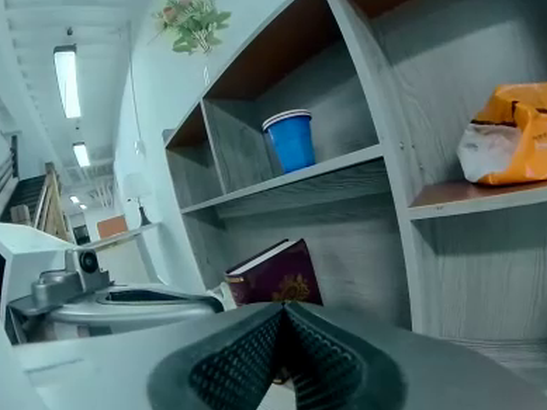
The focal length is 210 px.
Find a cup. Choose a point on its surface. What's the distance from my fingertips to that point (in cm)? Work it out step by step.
Where the fingertips would meet: pixel (274, 303), depth ≈ 10.7 cm
Cup: pixel (291, 141), depth ≈ 29.3 cm
Ahead = object depth - fingertip depth = 29.3 - 10.7 = 18.6 cm
Right of the fingertips ≈ 1.2 cm
Down from the fingertips ≈ -14.1 cm
Straight-line distance = sqrt(ahead^2 + right^2 + down^2) = sqrt(18.6^2 + 1.2^2 + (-14.1)^2) = 23.4 cm
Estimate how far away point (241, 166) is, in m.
0.436
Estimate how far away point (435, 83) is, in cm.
23.5
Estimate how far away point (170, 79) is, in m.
0.801
